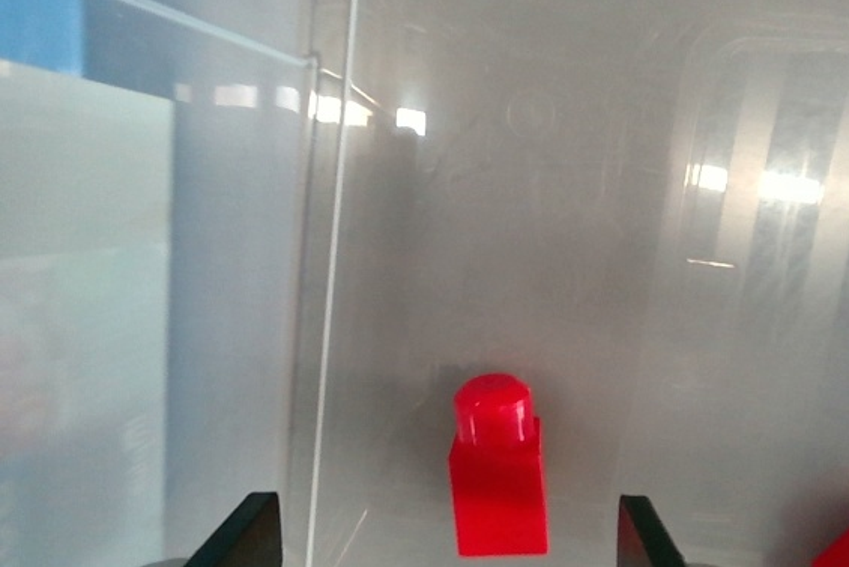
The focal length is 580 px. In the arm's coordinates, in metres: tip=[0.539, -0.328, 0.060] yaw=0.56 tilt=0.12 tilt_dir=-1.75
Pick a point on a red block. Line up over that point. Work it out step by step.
Red block: at (496, 465)
Where the gripper would land: (461, 482)
Offset right in the image ≈ 0.012 m
Offset up in the image ≈ 0.006 m
Image right, in the arm's axes = (cos(yaw), sin(yaw)) = (cos(0.56), sin(0.56)) = (0.847, 0.531)
Image up, in the arm's axes = (-sin(yaw), cos(yaw)) = (-0.531, 0.847)
Move = offset right × image right + offset up × image up = 0.012 × (0.847, 0.531) + 0.006 × (-0.531, 0.847) = (0.007, 0.011) m
Goal = tip + move = (0.539, -0.328) + (0.007, 0.011) = (0.546, -0.317) m
Distance to move = √(0.007² + 0.011²) = 0.013 m
Lined up already (within 0.02 m)? 0.013 < 0.02, so yes
